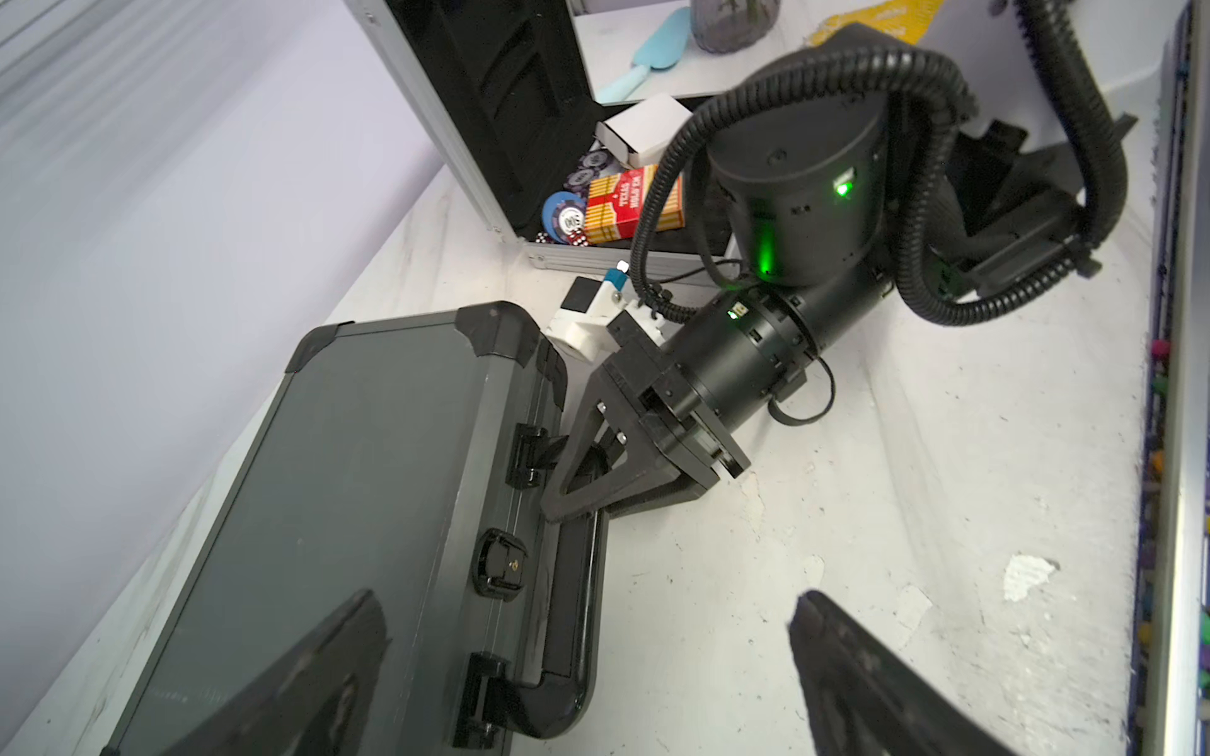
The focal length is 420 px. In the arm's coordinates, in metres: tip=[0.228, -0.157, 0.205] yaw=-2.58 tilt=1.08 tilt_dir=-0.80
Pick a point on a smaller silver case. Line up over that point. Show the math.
Smaller silver case: at (457, 131)
Spot straight below the gripper: (717, 642)
Gap right in the picture: about -0.126 m
Gap up in the picture: about 0.316 m
Picture right, in the arm's axes = (cos(yaw), sin(yaw)) = (cos(-2.58), sin(-2.58)) = (-0.846, -0.533)
Picture up, in the arm's axes = (-sin(yaw), cos(yaw)) = (0.533, -0.846)
Move = gap right * picture right + gap up * picture up = -0.126 * (-0.846, -0.533) + 0.316 * (0.533, -0.846) = (0.275, -0.200) m
Target = tip + move = (0.228, -0.157) + (0.275, -0.200) = (0.503, -0.357) m
Distance to move = sqrt(0.275^2 + (-0.200)^2) = 0.340 m
Lined up before the move (within 0.02 m)? 0.340 >= 0.02, so no
